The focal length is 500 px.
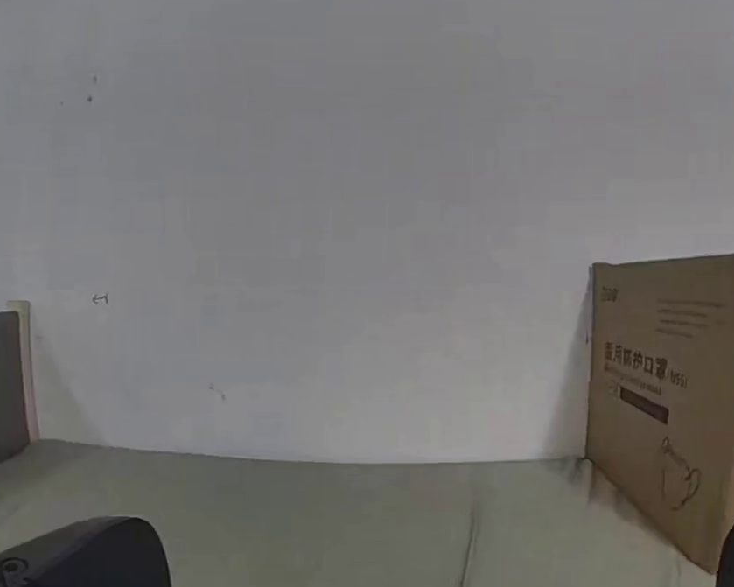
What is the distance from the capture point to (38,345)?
1.220m

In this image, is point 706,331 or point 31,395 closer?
point 706,331

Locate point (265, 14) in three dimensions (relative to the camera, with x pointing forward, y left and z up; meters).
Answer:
(1.165, 0.286, 0.726)

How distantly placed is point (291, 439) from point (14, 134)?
120.4cm

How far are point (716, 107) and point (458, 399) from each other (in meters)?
1.089

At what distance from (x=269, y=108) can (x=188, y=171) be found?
256 mm

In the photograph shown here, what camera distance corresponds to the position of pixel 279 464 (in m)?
1.147

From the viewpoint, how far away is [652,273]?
835mm

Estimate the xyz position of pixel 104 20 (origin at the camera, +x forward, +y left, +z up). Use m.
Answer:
(1.192, 0.790, 0.778)

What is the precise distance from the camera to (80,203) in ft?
3.959

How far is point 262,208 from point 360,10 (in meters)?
0.569

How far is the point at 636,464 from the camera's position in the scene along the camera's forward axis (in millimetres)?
853

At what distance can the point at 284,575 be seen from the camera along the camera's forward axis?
66.0 centimetres

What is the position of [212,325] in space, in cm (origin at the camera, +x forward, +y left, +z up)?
(119.2, 38.3, -7.9)

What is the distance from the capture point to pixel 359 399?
117.5 cm

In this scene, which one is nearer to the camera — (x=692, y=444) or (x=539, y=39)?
(x=692, y=444)

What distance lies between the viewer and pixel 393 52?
45.24 inches

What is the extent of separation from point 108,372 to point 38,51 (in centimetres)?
98.7

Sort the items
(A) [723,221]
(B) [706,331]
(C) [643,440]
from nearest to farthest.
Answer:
1. (B) [706,331]
2. (C) [643,440]
3. (A) [723,221]

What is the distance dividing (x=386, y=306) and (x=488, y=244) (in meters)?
0.286

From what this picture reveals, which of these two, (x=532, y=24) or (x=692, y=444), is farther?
(x=532, y=24)

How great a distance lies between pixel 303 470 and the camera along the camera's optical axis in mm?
1115

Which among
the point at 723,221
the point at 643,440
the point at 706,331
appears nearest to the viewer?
the point at 706,331
